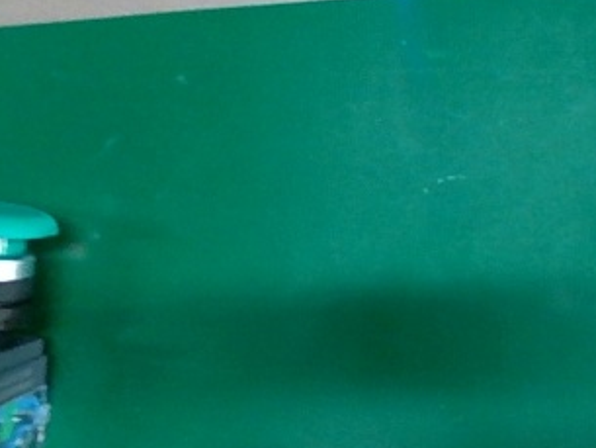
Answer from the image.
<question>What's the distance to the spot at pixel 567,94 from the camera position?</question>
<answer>20.3 centimeters or so.</answer>
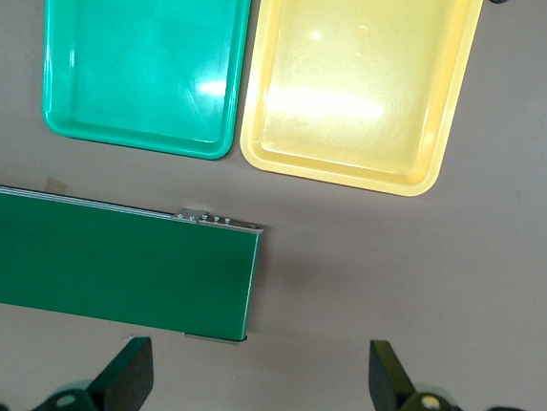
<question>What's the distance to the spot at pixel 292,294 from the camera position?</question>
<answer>54.7 centimeters or so.</answer>
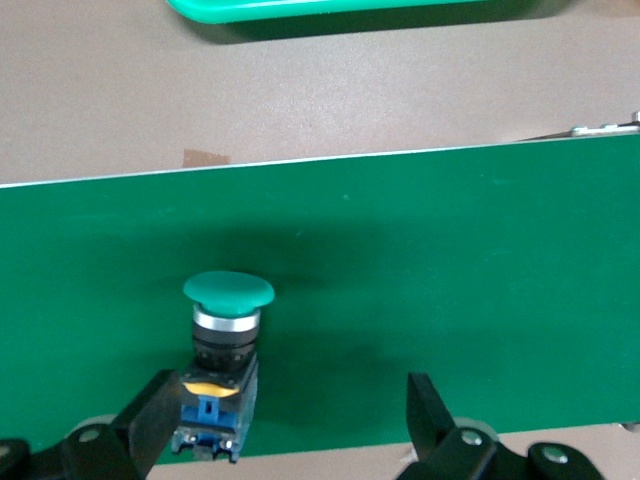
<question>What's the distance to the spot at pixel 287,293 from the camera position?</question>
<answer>18.6 centimeters or so.</answer>
